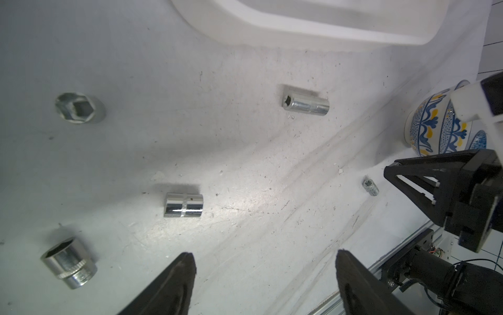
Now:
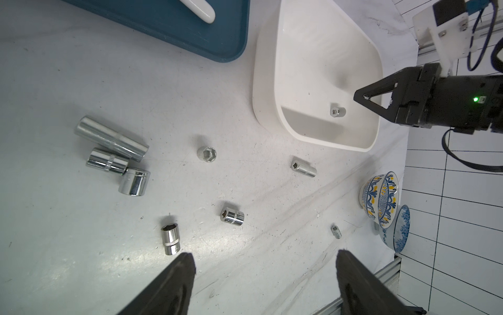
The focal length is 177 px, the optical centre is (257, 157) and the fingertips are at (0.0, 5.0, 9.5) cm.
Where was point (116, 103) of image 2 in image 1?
out of view
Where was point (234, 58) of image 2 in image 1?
out of view
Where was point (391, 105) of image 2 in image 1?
out of view
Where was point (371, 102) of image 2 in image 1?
out of view
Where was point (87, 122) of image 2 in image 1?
out of view
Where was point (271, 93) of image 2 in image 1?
out of view
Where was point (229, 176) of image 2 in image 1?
[161, 141]
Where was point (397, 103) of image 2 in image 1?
out of view
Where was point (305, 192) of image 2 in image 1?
[315, 142]
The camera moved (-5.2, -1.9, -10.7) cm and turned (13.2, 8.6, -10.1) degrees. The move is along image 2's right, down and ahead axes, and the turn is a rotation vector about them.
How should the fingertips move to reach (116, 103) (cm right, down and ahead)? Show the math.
In image 1: out of view, so can't triangulate
Estimated depth ≈ 15.4 cm
Right of the camera ≈ -12.4 cm
Down from the camera ≈ -4.4 cm
Offset = (right, down, depth) - fingertips = (-12.4, -4.4, 15.4) - (0.0, 5.0, 9.5) = (-12.4, -9.4, 5.9) cm
Between the fingers? no
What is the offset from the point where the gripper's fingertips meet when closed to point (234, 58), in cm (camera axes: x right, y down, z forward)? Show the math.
In image 1: out of view, so can't triangulate
Estimated depth ≈ 20.1 cm
Right of the camera ≈ -2.6 cm
Down from the camera ≈ -10.5 cm
Offset = (right, down, depth) - fingertips = (-2.6, -10.5, 20.1) - (0.0, 5.0, 9.5) = (-2.6, -15.5, 10.6) cm
Between the fingers? no
